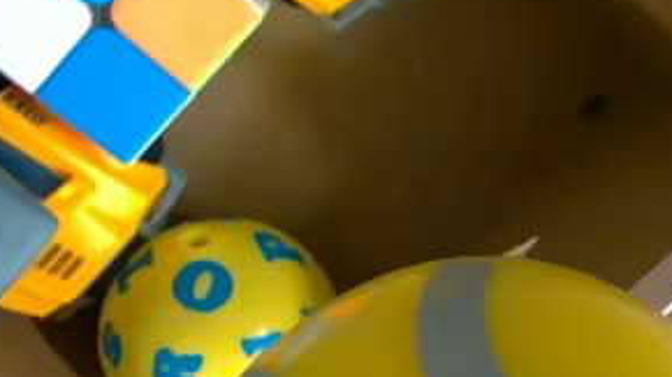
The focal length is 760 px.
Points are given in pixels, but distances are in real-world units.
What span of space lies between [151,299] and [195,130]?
0.186 ft

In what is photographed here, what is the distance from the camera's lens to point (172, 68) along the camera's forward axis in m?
0.183

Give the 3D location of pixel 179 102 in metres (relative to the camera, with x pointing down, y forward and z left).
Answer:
(-0.019, 0.186, 0.035)

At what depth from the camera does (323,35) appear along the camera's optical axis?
230mm

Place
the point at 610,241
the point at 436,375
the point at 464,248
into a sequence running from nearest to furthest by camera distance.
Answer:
the point at 436,375 < the point at 610,241 < the point at 464,248

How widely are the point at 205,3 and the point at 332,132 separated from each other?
0.071 meters

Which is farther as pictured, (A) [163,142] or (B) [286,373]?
(A) [163,142]

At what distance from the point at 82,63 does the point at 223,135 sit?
0.062m

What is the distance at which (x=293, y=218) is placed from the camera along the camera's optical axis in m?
0.250

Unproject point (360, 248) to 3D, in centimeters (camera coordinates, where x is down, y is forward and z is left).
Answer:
(2.0, 25.3, -0.9)

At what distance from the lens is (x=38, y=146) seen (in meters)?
0.193

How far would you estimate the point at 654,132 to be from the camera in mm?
198

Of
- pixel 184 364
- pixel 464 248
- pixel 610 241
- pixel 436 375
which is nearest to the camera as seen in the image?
pixel 436 375

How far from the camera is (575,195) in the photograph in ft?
0.690

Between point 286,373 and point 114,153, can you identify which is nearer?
point 286,373

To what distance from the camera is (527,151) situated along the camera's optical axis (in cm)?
24.0

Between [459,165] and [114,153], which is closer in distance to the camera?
[114,153]

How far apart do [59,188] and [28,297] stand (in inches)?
1.42

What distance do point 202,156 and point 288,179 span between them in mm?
26

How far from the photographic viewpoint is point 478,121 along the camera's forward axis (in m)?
0.237

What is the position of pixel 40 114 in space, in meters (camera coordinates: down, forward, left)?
(-0.017, 0.197, 0.068)

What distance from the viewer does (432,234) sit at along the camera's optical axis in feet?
0.822
